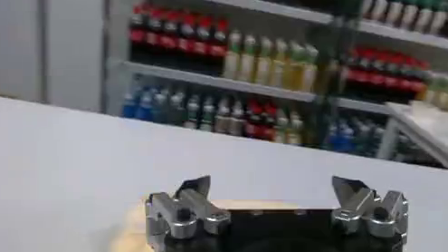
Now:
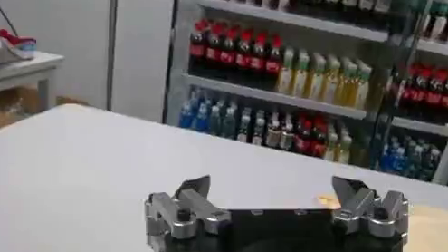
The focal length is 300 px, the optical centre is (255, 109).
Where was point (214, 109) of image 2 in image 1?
[159, 97]
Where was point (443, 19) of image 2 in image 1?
[383, 1]
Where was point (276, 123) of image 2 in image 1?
[225, 110]
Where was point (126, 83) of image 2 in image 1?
[63, 74]
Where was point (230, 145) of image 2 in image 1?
[160, 132]
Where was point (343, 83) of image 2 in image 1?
[290, 67]
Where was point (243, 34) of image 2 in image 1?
[185, 18]
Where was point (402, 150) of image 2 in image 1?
[350, 130]
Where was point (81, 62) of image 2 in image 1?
[6, 51]
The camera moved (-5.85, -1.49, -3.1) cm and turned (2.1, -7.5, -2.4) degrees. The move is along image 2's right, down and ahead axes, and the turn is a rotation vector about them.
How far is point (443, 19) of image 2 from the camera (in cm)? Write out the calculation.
Match in image 1: (383, 1)
Lens distortion: small
With the camera's turn undone = (383, 1) rotated by (-2.1, 7.5, 2.4) degrees = (435, 13)
Disparity in x = 435 − 443 = -8 px, too small to triangulate
Depth by eye ≈ 129.1 cm
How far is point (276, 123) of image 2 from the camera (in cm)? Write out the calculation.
Match in image 1: (225, 110)
Lens distortion: small
With the camera's turn undone = (225, 110) rotated by (-2.1, 7.5, 2.4) degrees = (264, 121)
Disparity in x = 264 − 276 = -12 px
Pixels from centre = 264 − 255 = 9 px
Depth = (focal length × move right − pixels from centre × move ahead) / disparity = (300 × (-5.85) − 9 × (-3.1)) / (-12) = (-1755 − (-27.9)) / (-12) = -1727.1 / (-12) = 143.9 cm
